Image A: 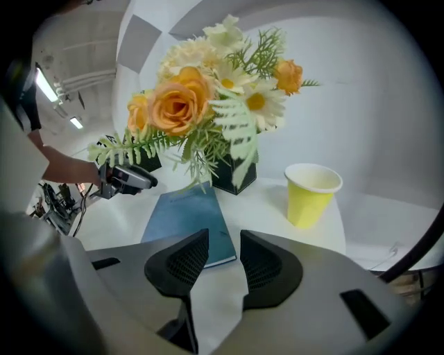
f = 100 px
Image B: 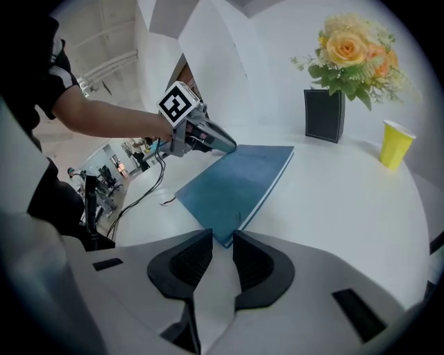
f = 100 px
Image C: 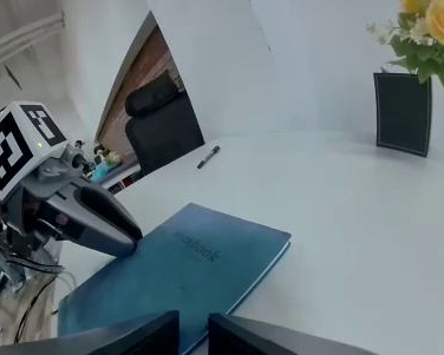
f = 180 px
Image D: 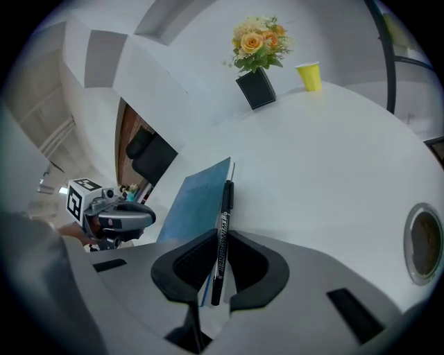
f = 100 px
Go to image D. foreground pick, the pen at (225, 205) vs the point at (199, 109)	the pen at (225, 205)
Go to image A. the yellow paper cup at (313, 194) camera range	8.9 cm
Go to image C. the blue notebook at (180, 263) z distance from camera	13.2 cm
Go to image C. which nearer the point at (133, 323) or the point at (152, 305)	the point at (133, 323)
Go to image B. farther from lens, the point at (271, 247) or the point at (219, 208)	the point at (219, 208)
